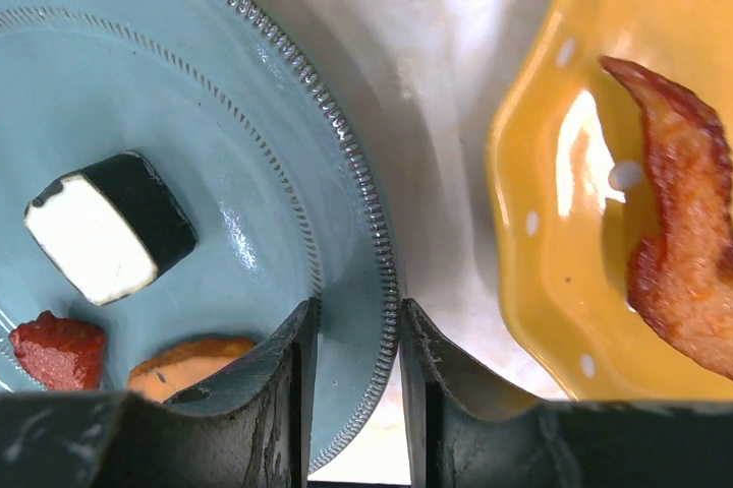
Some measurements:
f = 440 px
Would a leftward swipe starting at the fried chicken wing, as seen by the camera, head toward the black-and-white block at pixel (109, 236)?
yes
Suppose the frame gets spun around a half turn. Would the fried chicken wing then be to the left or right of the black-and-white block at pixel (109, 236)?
left
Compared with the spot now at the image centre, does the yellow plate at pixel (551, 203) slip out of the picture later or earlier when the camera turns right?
later
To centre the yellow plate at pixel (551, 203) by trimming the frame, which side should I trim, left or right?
left
